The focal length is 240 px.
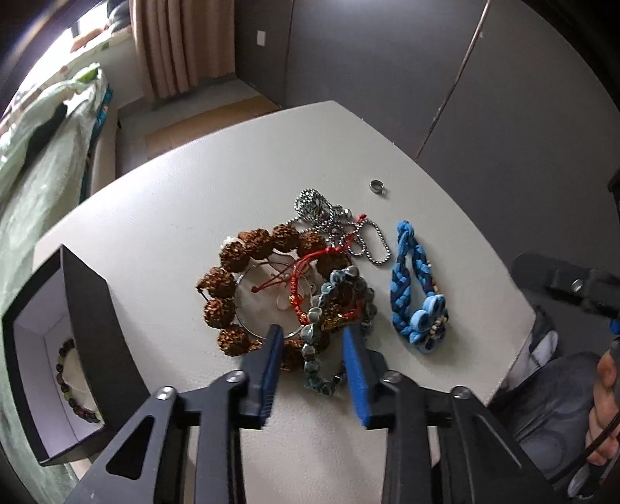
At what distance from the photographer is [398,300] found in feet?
0.48

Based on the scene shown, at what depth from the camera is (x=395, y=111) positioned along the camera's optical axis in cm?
51.7

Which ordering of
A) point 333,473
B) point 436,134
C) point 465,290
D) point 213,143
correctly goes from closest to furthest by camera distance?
point 333,473
point 465,290
point 213,143
point 436,134

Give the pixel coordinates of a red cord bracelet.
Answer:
[310, 267]

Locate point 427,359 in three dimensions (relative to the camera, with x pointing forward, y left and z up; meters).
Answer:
(0.138, -0.077, -0.060)

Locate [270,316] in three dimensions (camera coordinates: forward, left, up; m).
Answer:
(0.142, 0.025, -0.029)

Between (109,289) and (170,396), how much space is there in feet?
0.43

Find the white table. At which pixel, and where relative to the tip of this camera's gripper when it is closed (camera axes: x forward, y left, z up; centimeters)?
(154,218), offset (3.1, 12.9, 7.7)

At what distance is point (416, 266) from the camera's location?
0.16 m

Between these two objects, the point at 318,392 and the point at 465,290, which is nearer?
the point at 318,392

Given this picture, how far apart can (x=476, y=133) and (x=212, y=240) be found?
0.55 m

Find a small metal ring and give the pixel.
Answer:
(378, 187)

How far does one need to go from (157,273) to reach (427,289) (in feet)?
0.62

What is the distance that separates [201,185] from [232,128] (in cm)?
9.1

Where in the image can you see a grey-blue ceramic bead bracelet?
[332,305]

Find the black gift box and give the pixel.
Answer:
(76,322)

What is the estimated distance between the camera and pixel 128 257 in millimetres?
145

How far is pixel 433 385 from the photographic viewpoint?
0.13 meters

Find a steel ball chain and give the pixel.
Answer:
(332, 221)

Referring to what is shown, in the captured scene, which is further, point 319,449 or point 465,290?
point 465,290

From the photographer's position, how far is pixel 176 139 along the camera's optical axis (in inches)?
32.86

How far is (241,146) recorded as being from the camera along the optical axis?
0.20 meters

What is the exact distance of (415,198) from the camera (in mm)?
196
